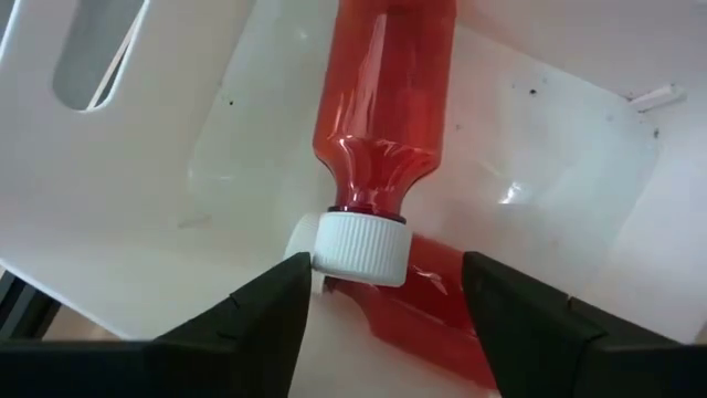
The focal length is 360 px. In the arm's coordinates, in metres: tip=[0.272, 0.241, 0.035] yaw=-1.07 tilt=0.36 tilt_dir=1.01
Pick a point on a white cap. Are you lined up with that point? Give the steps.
White cap: at (359, 243)
Where the gripper would land: (389, 265)
Offset right in the image: about -0.008 m
Offset up in the image: about 0.007 m
Image right, in the arm's axes = (cos(yaw), sin(yaw)) = (cos(-1.07), sin(-1.07)) = (0.480, -0.877)
Image up, in the arm's axes = (-sin(yaw), cos(yaw)) = (0.877, 0.480)
Move = offset right * image right + offset up * image up = -0.008 * (0.480, -0.877) + 0.007 * (0.877, 0.480) = (0.002, 0.010) m
Target = tip + move = (0.272, 0.241) + (0.002, 0.010) = (0.274, 0.251) m
Distance to move = sqrt(0.002^2 + 0.010^2) = 0.010 m
Lined up (within 0.02 m)? 0.010 < 0.02, so yes
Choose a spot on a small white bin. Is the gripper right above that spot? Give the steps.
Small white bin: at (552, 166)
Where the gripper would land: (389, 265)
Offset right in the image: about 0.062 m
Offset up in the image: about 0.031 m
Image right, in the arm's axes = (cos(yaw), sin(yaw)) = (cos(-1.07), sin(-1.07)) = (0.480, -0.877)
Image up, in the arm's axes = (-sin(yaw), cos(yaw)) = (0.877, 0.480)
Move = offset right * image right + offset up * image up = 0.062 * (0.480, -0.877) + 0.031 * (0.877, 0.480) = (0.057, -0.039) m
Target = tip + move = (0.272, 0.241) + (0.057, -0.039) = (0.329, 0.202) m
Distance to move = sqrt(0.057^2 + (-0.039)^2) = 0.069 m
Lined up (within 0.02 m)? 0.069 >= 0.02, so no
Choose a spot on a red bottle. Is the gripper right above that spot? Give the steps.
Red bottle: at (380, 100)
Where the gripper would land: (389, 265)
Offset right in the image: about -0.003 m
Offset up in the image: about 0.051 m
Image right, in the arm's axes = (cos(yaw), sin(yaw)) = (cos(-1.07), sin(-1.07)) = (0.480, -0.877)
Image up, in the arm's axes = (-sin(yaw), cos(yaw)) = (0.877, 0.480)
Move = offset right * image right + offset up * image up = -0.003 * (0.480, -0.877) + 0.051 * (0.877, 0.480) = (0.043, 0.027) m
Target = tip + move = (0.272, 0.241) + (0.043, 0.027) = (0.315, 0.268) m
Distance to move = sqrt(0.043^2 + 0.027^2) = 0.051 m
Lined up (within 0.02 m)? 0.051 >= 0.02, so no
